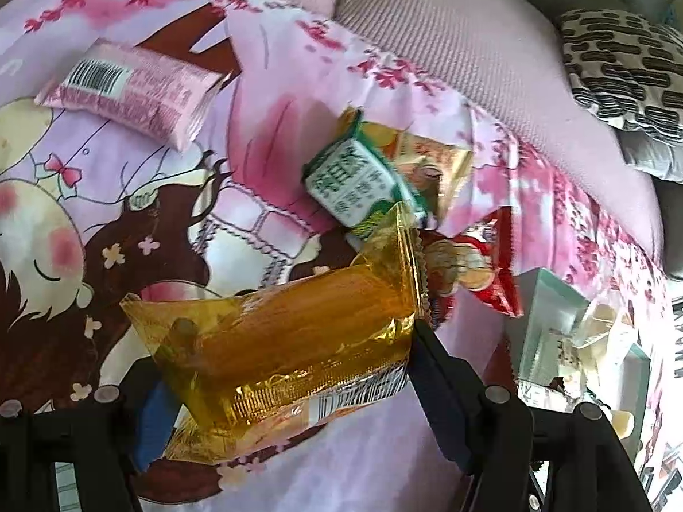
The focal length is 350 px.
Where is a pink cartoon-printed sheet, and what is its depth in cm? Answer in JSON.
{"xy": [4, 223], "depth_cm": 15.0}
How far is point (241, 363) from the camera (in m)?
0.090
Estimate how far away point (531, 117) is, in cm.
34.6
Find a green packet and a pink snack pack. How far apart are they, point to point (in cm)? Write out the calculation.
Green packet: at (352, 179), depth ≈ 18.6 cm
Pink snack pack: at (154, 93), depth ≈ 16.7 cm
Offset in the image plane ≈ 11.5 cm
Depth offset = 18.6 - 16.7 = 1.9 cm
Straight-line distance = sqrt(offset in the image plane^2 + depth offset^2) = sqrt(11.5^2 + 1.9^2) = 11.7 cm
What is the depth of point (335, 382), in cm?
9.4
